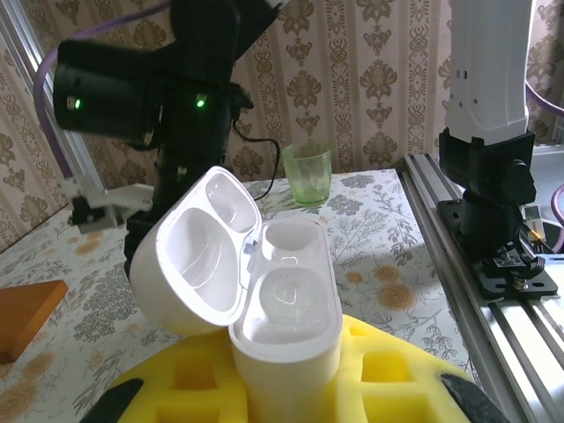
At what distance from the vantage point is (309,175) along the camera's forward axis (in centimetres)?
55.2

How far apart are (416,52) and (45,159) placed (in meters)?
0.776

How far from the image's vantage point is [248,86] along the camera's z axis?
0.674 m

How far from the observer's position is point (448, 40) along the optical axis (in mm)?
594

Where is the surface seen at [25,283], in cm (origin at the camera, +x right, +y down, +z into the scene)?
(-38.7, 10.6, 50.7)

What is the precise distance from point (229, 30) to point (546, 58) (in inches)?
25.09

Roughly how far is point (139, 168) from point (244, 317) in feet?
2.682

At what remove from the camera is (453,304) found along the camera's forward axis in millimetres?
363

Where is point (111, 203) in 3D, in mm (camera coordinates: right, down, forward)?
(-147, -8, 289)

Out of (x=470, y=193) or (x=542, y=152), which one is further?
(x=542, y=152)

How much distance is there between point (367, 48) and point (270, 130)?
0.781ft

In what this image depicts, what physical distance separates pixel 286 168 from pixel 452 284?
0.302m

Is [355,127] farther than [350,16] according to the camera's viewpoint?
Yes

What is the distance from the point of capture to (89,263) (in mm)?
533

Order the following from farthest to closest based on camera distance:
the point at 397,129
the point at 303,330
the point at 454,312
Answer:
the point at 397,129 > the point at 454,312 > the point at 303,330

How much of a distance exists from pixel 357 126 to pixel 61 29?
24.09 inches

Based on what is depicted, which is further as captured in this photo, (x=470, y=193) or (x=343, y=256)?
(x=343, y=256)

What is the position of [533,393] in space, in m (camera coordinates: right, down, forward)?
(0.194, 0.142, 0.266)

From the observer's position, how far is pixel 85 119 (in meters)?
0.247

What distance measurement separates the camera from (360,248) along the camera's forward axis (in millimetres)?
460

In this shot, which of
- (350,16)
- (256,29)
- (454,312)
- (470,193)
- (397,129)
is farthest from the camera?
(397,129)

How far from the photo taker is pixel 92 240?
0.596m

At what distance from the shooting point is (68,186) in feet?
0.903
